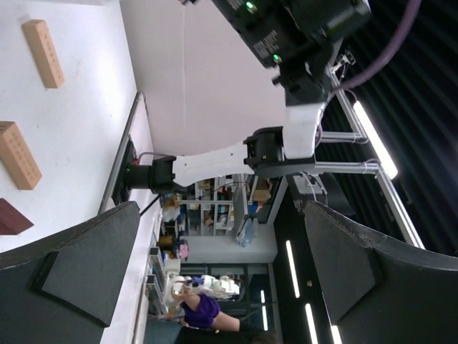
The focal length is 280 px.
1. Does the box at pixel (36, 29) lie within pixel columns 0 to width / 2?
Yes
2. In which direction, left or right, would the box at pixel (36, 29) travel across the frame if it were taken away from the middle?
Left
